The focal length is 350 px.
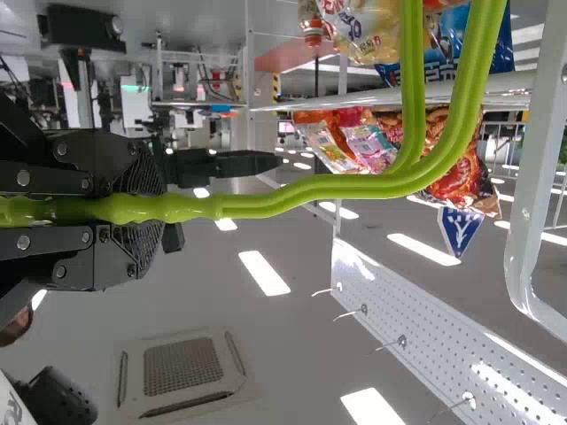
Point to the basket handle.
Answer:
[328,185]

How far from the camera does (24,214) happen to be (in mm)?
123

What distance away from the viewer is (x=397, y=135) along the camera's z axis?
2.400ft

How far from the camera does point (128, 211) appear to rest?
14.0 cm

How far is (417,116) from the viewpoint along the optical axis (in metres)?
0.141
